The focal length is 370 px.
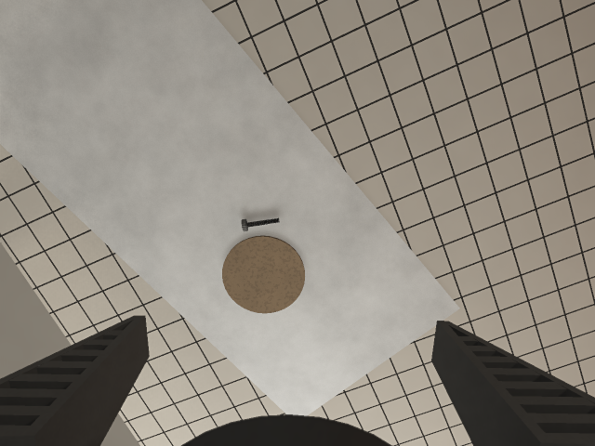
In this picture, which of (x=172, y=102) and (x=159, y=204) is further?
(x=159, y=204)

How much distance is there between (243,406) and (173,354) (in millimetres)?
120

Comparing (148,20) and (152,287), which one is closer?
(148,20)

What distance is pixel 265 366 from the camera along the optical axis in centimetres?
48.4

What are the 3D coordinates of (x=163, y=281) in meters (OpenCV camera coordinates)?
(-0.166, 0.072, 0.453)

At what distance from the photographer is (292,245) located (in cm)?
43.8

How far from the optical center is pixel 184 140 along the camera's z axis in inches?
16.00

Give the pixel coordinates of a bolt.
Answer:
(257,223)

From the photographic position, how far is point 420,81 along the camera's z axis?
387 millimetres

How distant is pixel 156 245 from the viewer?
1.445 ft

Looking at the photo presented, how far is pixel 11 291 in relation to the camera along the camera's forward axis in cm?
130.2

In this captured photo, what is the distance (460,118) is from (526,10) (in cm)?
11.7

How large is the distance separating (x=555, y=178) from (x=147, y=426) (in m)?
0.612

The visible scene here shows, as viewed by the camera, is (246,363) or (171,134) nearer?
(171,134)

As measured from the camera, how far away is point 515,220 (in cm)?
42.6

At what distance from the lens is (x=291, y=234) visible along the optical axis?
434mm

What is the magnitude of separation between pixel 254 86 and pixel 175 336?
324 mm

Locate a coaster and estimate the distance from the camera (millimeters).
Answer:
[263,274], 444 millimeters

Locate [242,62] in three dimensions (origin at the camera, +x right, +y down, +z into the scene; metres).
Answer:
(-0.058, -0.168, 0.384)
